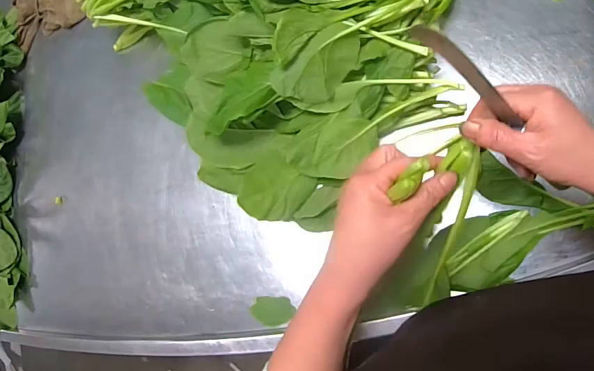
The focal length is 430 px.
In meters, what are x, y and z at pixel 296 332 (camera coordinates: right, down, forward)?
(-0.004, 0.114, 0.318)

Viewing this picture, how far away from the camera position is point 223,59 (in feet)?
1.714

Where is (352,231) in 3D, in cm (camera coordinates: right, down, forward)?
(3.9, 3.4, 30.6)

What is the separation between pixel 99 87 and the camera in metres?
0.665

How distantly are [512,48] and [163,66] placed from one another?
20.21 inches

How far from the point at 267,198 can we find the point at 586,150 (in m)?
0.352

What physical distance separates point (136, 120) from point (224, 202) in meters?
0.203

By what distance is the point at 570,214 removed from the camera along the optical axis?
427 mm

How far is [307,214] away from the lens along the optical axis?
524 mm

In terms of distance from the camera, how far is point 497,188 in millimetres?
455

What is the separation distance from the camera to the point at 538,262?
17.63 inches

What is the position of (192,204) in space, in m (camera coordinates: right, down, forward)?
(-0.147, 0.030, 0.585)

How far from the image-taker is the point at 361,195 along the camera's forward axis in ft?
1.015

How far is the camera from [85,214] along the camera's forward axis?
2.130 feet

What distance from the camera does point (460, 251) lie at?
18.20 inches
